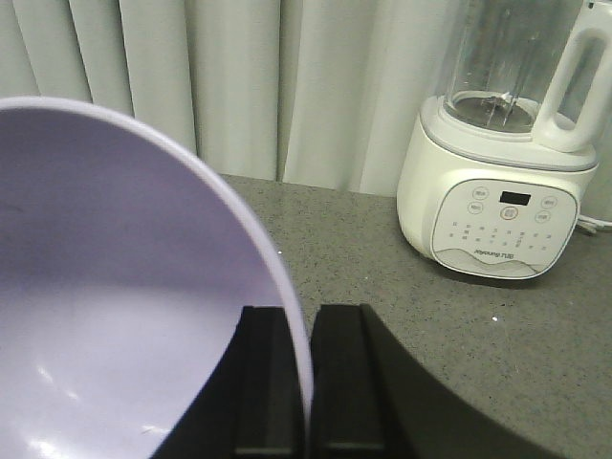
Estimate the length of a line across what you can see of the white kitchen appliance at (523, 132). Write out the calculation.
True size ≈ 20.6 cm
Endpoints: (422, 104), (595, 152)
Apparent size = √((595 − 422)² + (152 − 104)²) = 180 px
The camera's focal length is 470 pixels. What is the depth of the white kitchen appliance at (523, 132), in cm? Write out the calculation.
Distance from the camera = focal length × true size ÷ apparent size = 470 × 20.6 ÷ 180 = 53.8 cm
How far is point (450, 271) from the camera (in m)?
0.613
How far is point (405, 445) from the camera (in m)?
0.065
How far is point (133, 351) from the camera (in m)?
0.165
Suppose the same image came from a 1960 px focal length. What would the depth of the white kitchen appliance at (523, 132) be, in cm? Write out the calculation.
Distance from the camera = focal length × true size ÷ apparent size = 1960 × 20.6 ÷ 180 = 224.3 cm
